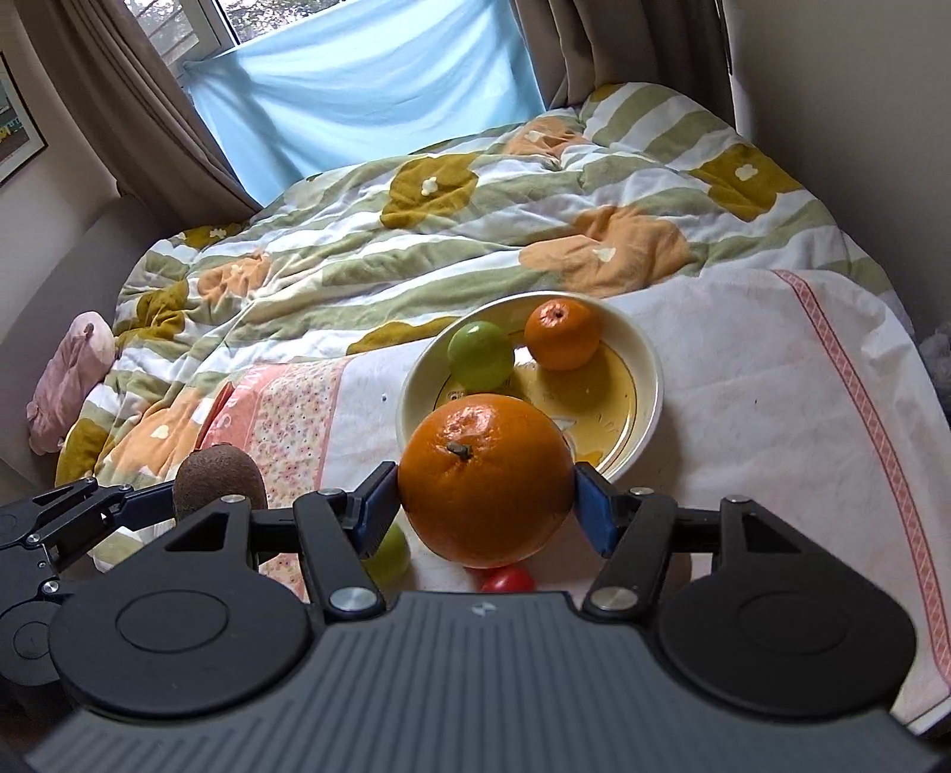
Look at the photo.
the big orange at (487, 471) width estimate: 2.0 in.
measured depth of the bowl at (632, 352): 12.9 in.
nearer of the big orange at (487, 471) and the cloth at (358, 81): The big orange.
